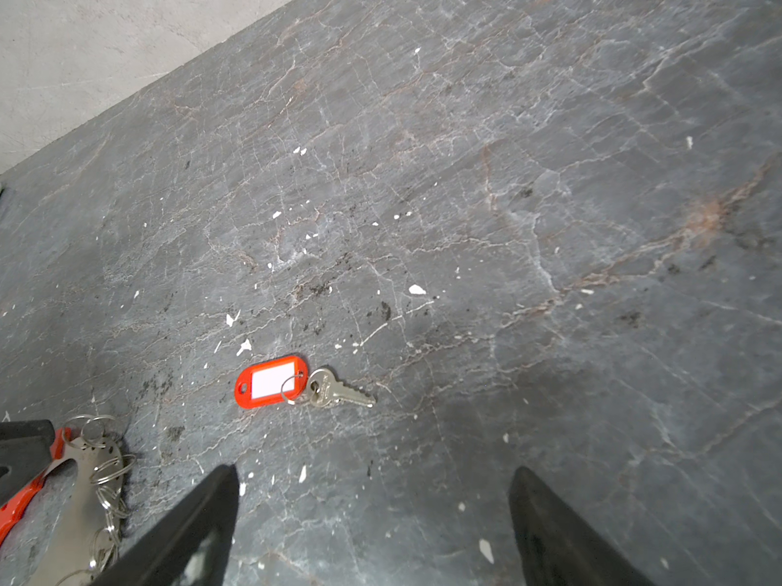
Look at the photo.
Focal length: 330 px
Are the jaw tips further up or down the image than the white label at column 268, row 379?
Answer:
Down.
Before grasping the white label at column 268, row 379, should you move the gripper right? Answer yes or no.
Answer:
No.
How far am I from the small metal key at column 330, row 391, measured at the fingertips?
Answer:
76 millimetres.
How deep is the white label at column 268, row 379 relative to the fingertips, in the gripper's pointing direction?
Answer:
84 millimetres.
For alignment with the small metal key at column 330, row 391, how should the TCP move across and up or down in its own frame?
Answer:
20 millimetres to the left and 29 millimetres down.
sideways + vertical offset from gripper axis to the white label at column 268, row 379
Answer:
57 millimetres to the left and 36 millimetres down.
